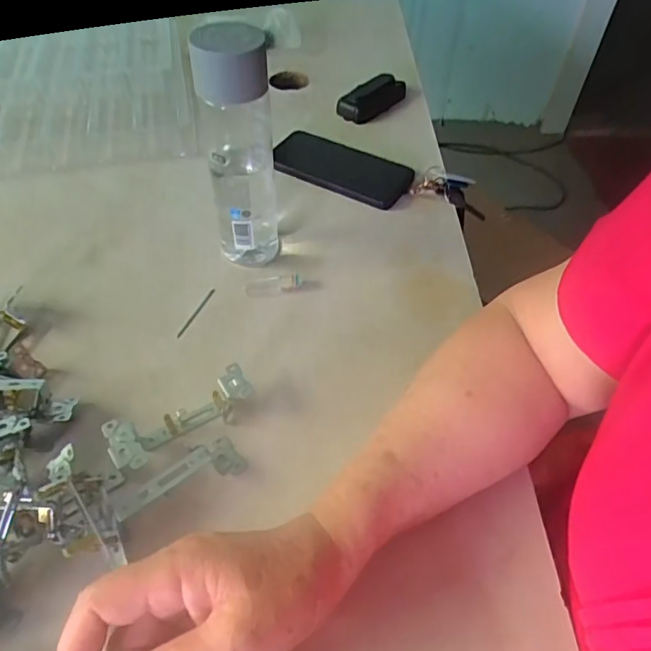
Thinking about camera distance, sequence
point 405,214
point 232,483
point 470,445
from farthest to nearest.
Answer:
point 405,214 > point 232,483 > point 470,445

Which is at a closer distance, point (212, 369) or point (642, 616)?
point (642, 616)

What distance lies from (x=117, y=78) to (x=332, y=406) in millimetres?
495

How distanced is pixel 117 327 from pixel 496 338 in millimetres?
316

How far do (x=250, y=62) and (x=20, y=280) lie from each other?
0.293 metres

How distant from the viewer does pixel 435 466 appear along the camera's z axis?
319 mm

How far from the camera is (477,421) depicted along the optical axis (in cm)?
33.2

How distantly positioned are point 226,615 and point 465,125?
8.241 ft

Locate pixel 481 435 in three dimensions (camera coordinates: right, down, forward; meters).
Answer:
(0.099, 0.070, 0.331)

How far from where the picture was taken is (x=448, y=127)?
2.279 m

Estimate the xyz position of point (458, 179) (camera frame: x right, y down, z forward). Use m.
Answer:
(0.151, -0.166, 0.591)

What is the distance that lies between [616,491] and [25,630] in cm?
33.2

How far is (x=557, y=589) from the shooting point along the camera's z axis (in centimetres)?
32.5

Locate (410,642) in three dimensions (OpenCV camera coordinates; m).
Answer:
(0.050, 0.187, 0.307)

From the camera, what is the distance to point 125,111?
61.5 cm

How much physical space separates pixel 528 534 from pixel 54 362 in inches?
15.09

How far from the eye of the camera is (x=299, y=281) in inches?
19.17

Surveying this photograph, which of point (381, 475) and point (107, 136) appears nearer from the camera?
point (381, 475)

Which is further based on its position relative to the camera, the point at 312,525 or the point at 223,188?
the point at 223,188

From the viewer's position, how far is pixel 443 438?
0.322 metres

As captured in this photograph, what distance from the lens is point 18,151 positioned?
60.0 cm

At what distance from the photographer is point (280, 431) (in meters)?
0.392

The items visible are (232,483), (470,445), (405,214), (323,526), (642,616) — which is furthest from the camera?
(405,214)
